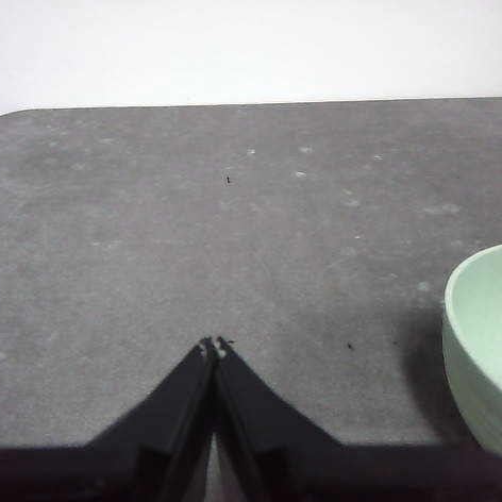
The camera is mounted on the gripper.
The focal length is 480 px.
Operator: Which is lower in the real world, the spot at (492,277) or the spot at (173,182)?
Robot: The spot at (173,182).
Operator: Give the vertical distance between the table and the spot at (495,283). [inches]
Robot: 2.2 inches.
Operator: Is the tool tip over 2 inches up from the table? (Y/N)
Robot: Y.
